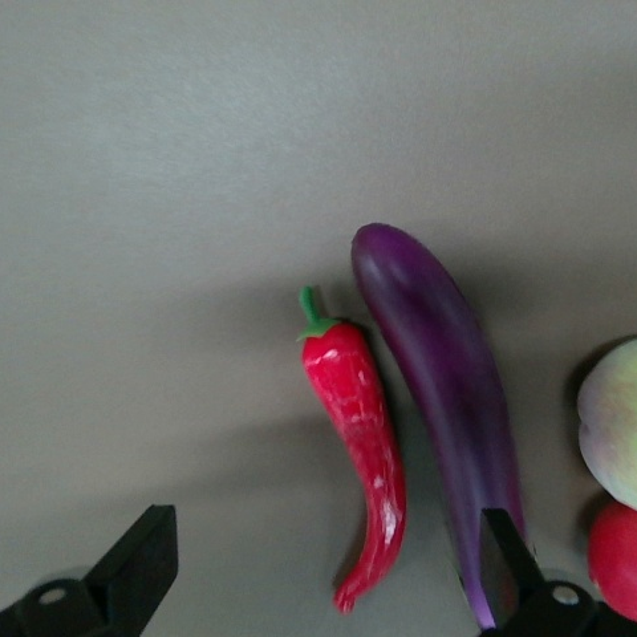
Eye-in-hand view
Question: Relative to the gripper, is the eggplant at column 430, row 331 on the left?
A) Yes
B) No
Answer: B) No

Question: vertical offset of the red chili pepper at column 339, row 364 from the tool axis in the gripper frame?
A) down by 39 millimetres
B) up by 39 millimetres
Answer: B) up by 39 millimetres

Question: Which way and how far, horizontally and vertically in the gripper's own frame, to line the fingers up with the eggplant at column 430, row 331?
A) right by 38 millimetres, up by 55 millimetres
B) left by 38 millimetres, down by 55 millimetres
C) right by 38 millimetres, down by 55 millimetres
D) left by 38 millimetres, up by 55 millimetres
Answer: A) right by 38 millimetres, up by 55 millimetres

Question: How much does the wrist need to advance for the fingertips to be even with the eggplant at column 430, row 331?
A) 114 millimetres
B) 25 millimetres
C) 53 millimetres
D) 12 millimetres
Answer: C) 53 millimetres

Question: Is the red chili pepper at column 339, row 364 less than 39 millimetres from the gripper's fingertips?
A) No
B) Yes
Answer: A) No

